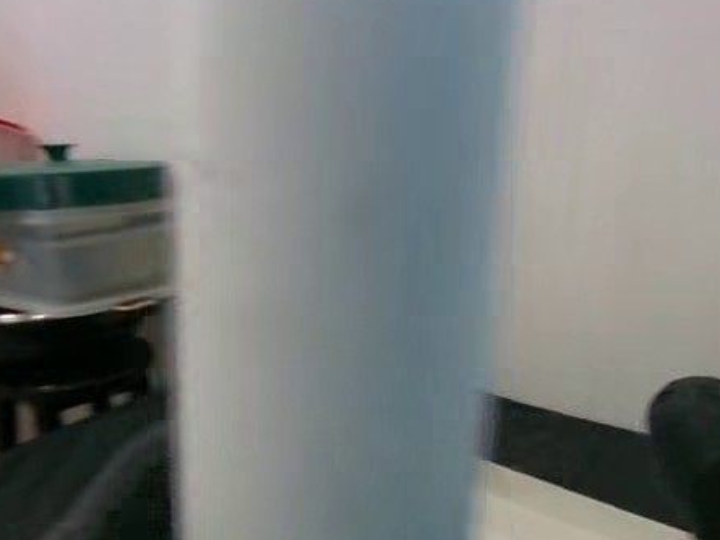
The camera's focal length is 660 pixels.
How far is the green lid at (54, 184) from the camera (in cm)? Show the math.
Actual size: about 5.8 cm
Edge pixels: (53, 163), (55, 206)
Size in pixels = sqrt((55 - 53)^2 + (206 - 163)^2) = 43 px
Depth = focal length * actual size / size in pixels = 660 * 5.8 / 43 = 89.0 cm
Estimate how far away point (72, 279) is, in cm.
90.2
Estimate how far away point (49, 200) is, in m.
0.844
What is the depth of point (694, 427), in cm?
8.7
